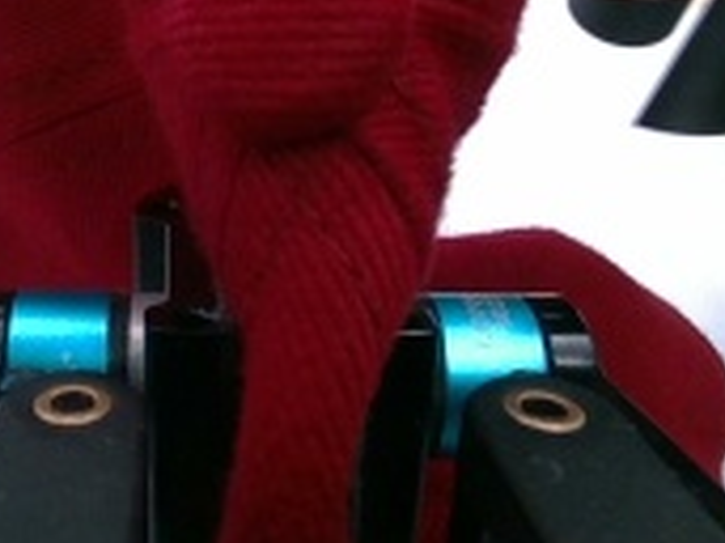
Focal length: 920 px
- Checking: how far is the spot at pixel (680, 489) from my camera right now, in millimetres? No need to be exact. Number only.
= 71
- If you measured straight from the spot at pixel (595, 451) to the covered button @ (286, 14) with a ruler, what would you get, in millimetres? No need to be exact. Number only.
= 40
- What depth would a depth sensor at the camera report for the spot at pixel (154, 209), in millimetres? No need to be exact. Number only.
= 94
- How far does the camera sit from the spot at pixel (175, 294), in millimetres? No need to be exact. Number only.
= 91
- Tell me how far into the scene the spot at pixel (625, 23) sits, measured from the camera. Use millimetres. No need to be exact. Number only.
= 204
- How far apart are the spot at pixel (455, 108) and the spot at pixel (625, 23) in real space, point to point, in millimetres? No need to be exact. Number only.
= 135
